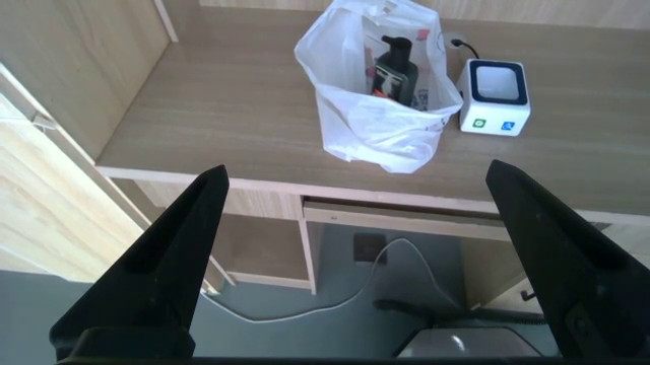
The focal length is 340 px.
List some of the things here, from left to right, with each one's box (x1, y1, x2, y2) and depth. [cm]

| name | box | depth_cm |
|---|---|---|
| white plastic bag | [295, 0, 462, 173] | 58.8 |
| black pump bottle | [372, 35, 418, 106] | 48.7 |

